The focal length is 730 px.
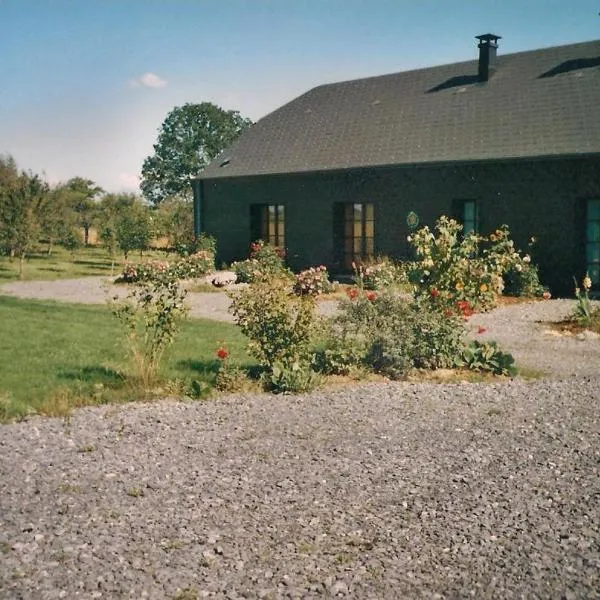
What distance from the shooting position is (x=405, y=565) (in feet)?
12.2

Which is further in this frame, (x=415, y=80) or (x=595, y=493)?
(x=415, y=80)

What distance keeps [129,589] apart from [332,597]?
0.97 metres

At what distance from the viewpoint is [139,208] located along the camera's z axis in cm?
2958

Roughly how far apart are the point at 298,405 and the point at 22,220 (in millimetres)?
16416

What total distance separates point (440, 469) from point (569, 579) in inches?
66.2

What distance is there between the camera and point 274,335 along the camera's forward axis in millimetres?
7883

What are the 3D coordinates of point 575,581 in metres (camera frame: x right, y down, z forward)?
(1.34, 1.36, 3.54)

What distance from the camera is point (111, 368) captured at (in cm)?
852

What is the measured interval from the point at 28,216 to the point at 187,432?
1669 centimetres

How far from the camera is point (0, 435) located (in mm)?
5926

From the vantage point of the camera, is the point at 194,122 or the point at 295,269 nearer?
the point at 295,269

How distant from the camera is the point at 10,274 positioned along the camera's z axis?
77.6ft

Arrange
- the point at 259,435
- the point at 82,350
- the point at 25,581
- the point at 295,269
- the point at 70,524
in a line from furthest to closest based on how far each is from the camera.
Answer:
the point at 295,269
the point at 82,350
the point at 259,435
the point at 70,524
the point at 25,581

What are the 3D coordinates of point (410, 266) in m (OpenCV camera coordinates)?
(1.54, -0.47, 10.16)

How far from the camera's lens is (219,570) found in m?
3.68

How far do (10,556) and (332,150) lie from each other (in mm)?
17926

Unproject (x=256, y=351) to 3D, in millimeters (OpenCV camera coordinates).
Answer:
(-471, 558, 7918)

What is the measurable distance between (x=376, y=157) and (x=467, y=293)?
9.95 m

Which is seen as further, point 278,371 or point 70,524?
point 278,371

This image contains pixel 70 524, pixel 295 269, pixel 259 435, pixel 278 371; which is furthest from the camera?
pixel 295 269

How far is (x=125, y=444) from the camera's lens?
5.74 metres

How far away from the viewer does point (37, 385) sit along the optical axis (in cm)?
770
